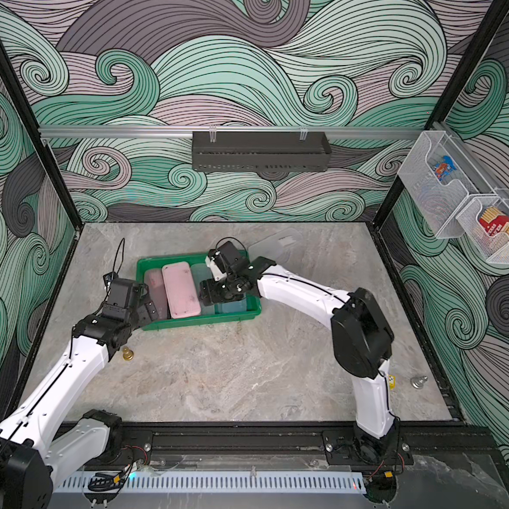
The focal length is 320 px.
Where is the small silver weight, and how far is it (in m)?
(416, 382), 0.831 m
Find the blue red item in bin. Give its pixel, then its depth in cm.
(441, 170), 85.6 cm
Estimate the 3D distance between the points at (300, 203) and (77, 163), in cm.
82.1
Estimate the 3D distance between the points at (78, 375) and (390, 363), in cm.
81.9
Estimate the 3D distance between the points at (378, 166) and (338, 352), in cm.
79.5
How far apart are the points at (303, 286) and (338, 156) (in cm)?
63.6
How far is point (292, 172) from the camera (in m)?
1.11
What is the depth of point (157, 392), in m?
0.84
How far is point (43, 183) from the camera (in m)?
1.05
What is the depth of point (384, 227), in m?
1.25
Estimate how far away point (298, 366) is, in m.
0.88
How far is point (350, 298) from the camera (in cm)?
54.0
